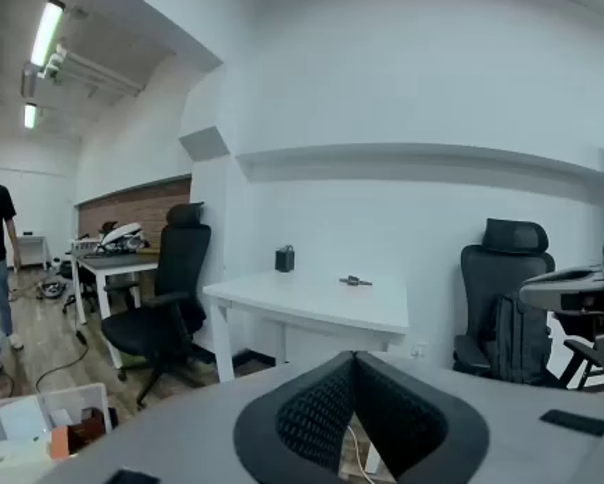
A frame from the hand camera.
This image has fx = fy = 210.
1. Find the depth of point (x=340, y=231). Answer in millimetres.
1278 mm
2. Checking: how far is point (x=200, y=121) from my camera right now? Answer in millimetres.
1354 mm
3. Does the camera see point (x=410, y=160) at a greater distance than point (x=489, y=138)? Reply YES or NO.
YES
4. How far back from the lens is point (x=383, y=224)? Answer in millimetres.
1161 mm
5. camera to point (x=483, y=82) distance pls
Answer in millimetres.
735 mm
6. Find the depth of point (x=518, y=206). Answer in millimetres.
801 mm
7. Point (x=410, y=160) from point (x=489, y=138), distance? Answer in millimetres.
464 mm
